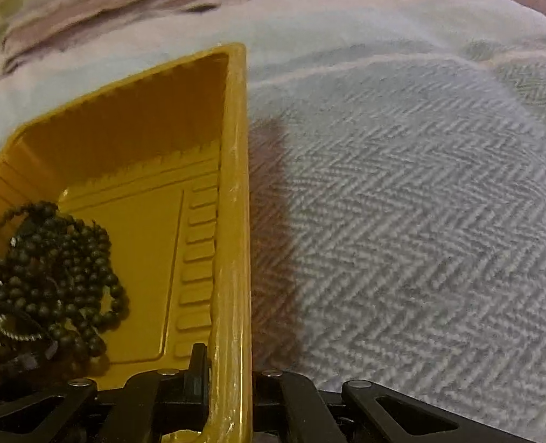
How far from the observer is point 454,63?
323 mm

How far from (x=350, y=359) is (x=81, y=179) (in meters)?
0.238

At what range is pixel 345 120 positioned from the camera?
0.266 m

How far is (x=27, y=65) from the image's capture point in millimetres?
779

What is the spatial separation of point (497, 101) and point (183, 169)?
236 mm

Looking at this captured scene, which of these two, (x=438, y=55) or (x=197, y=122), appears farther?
(x=438, y=55)

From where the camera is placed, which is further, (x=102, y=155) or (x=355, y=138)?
(x=102, y=155)

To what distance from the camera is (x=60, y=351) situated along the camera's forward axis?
6.42 inches

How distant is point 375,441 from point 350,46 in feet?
1.299

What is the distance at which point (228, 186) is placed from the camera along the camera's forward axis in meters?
0.145

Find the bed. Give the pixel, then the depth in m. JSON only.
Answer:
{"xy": [463, 220], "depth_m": 0.183}

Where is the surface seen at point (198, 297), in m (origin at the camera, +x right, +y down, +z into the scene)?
(-0.035, 0.036, 0.186)

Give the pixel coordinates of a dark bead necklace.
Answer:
[60, 263]

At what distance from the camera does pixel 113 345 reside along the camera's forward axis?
176 millimetres

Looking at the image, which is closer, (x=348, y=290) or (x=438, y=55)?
(x=348, y=290)

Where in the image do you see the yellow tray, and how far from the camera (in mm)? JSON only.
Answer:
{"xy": [135, 145], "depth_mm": 271}

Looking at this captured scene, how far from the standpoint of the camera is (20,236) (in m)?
0.197

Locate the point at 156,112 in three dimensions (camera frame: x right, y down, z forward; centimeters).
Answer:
(-7.7, -7.6, 25.9)

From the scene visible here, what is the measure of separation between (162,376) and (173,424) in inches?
0.48

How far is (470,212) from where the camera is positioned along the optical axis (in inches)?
7.35
